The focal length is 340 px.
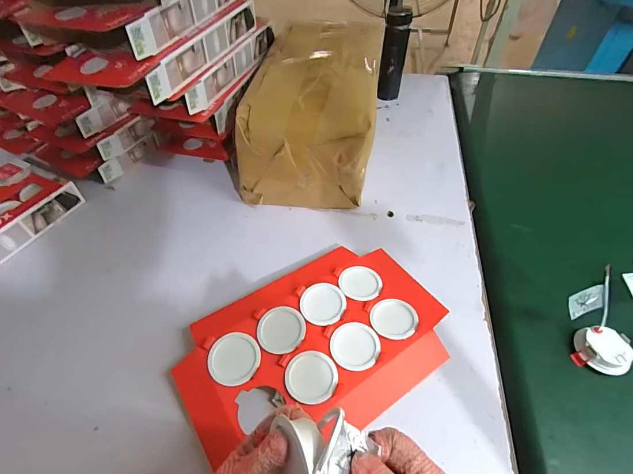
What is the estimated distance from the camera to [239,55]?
2.381 ft

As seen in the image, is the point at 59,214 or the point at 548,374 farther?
the point at 59,214

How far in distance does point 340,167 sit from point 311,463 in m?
0.49

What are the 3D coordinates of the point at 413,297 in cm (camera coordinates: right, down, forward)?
(15.8, 9.9, 56.0)

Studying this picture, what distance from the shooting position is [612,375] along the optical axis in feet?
1.63

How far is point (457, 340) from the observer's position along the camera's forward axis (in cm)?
54.3

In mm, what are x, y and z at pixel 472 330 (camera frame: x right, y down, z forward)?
(253, 151, 553)

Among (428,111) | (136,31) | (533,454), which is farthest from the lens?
(428,111)

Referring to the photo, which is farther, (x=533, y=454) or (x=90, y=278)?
(x=90, y=278)

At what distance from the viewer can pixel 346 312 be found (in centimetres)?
53.7

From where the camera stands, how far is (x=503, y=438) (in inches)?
17.86

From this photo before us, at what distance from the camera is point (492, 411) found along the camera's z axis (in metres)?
0.48

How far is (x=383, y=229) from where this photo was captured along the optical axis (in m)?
0.70

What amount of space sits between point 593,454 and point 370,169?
2.042ft

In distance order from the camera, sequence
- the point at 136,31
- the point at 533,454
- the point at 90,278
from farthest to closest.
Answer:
the point at 90,278 > the point at 136,31 > the point at 533,454

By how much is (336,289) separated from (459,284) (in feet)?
0.74

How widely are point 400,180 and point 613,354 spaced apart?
0.49 meters

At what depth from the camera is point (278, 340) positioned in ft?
1.66

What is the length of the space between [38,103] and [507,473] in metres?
1.02

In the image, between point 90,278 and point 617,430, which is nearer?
point 617,430

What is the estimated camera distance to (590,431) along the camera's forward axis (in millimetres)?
459

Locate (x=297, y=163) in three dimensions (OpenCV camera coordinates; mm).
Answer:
(-36, -140, 646)

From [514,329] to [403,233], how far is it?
10.09 inches
